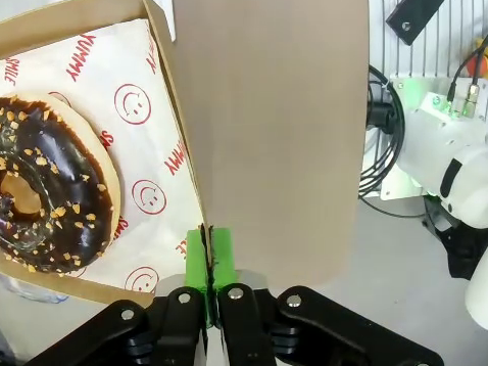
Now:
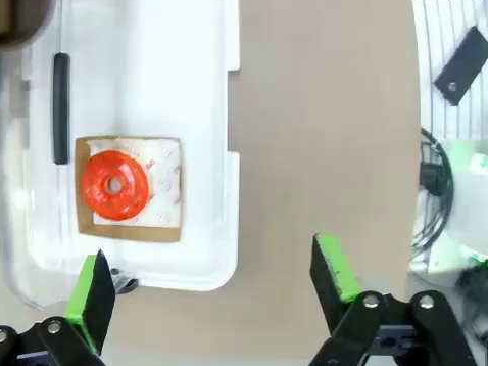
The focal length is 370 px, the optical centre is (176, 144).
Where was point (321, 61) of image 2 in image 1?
[261, 23]
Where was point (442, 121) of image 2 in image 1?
[394, 59]
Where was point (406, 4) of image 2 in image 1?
out of view
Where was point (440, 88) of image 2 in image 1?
[393, 27]
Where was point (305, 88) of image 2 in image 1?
[245, 52]
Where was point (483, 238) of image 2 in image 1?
[431, 180]
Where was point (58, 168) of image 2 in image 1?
hidden
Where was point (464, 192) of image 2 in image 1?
[414, 132]
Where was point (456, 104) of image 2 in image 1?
[410, 44]
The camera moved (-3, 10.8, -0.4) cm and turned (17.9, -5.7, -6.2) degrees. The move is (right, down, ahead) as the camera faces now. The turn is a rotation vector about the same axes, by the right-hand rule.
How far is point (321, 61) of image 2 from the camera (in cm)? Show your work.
Same point in image 1: (261, 23)
Lens distortion: too large to triangulate
Depth by eye: about 43.7 cm
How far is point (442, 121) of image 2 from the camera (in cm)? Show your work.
Same point in image 1: (394, 59)
Lens distortion: too large to triangulate
Depth by eye: about 52.6 cm
